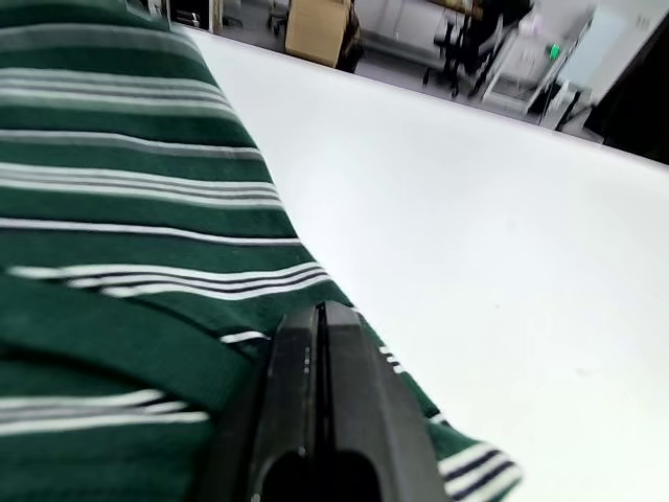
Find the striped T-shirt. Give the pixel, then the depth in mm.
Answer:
(127, 209), 109 mm

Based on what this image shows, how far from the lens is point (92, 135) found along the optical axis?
0.411ft

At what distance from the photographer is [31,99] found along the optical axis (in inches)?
4.90

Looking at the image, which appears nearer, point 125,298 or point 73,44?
point 125,298

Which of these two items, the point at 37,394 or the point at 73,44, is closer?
the point at 37,394

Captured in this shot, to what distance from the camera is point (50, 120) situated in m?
0.123

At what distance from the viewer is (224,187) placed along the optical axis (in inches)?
4.98

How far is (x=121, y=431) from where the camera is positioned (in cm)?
7.1

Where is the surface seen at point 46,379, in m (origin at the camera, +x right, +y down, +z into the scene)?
(-0.065, 0.025, 0.072)

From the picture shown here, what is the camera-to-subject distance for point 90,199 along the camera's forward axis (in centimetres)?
10.7

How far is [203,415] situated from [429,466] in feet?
0.171

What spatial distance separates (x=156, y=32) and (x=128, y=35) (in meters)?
0.012

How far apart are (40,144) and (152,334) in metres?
0.092

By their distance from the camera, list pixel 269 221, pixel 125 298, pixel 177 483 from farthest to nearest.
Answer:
pixel 269 221 → pixel 125 298 → pixel 177 483

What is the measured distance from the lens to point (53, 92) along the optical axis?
0.424ft

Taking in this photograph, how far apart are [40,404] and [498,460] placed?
117mm

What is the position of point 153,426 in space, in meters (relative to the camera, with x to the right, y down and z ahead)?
(-0.041, 0.035, 0.072)

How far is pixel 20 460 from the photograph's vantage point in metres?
0.061
